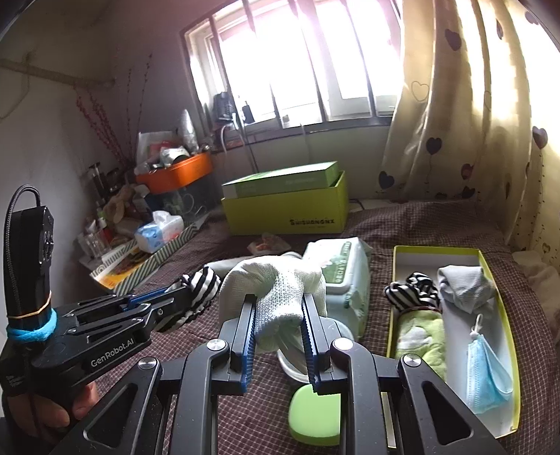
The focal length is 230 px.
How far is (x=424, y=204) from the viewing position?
0.380 meters

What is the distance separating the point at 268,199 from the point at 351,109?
0.376m

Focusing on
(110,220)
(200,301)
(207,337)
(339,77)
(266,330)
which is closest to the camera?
(266,330)

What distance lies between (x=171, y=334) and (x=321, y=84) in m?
0.678

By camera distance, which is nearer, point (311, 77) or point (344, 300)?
point (344, 300)

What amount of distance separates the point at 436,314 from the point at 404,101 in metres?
0.493

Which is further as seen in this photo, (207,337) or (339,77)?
(339,77)

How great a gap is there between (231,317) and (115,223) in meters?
0.866

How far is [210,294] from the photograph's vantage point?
0.627 feet

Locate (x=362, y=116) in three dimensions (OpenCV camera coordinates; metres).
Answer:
(0.225, -0.306, 0.542)

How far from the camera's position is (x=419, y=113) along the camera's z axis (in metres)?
0.421

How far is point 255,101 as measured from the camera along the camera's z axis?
0.657 meters

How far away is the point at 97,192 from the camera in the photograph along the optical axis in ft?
2.771

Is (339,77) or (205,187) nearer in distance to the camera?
(339,77)

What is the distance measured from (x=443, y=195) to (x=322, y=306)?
0.577 meters

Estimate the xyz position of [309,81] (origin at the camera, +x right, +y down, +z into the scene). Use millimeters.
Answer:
(86, -416, 547)

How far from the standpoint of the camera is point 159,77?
66.0cm

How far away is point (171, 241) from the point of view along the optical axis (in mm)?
570

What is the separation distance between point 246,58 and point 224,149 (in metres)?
0.331

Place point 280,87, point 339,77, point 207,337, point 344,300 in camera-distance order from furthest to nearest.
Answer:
point 280,87, point 339,77, point 207,337, point 344,300

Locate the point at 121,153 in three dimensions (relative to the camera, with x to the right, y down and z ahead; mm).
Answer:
(-716, -350, 815)

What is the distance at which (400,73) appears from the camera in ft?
1.332

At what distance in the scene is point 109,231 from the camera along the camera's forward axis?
0.711 m
